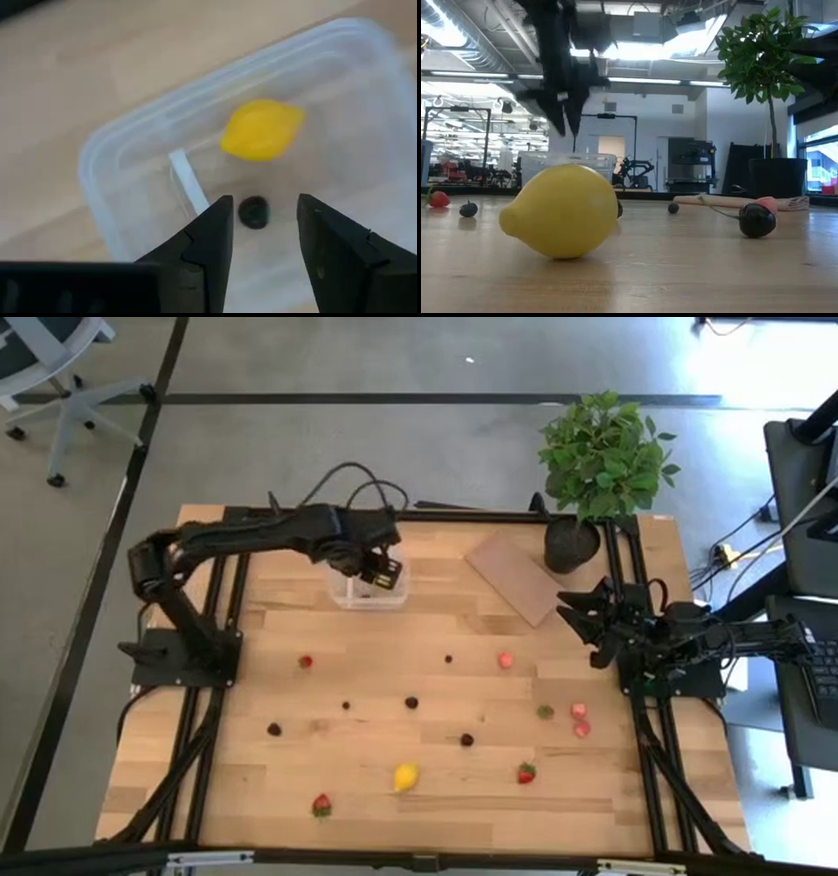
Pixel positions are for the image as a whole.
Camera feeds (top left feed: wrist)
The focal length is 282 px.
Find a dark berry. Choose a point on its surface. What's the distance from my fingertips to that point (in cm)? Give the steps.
Where the fingertips would meet: at (258, 208), depth ≈ 11.0 cm
Dark berry: at (254, 212), depth ≈ 21.9 cm
Forward = object depth − fingertip depth = 21.9 − 11.0 = 10.9 cm
Right of the fingertips ≈ 0.6 cm
Down from the fingertips ≈ 2.2 cm
Total distance = √(forward² + right² + down²) = √(10.9² + 0.6² + 2.2²) = 11.1 cm
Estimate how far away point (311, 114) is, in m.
0.226
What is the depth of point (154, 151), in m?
0.227
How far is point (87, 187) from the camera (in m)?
0.226
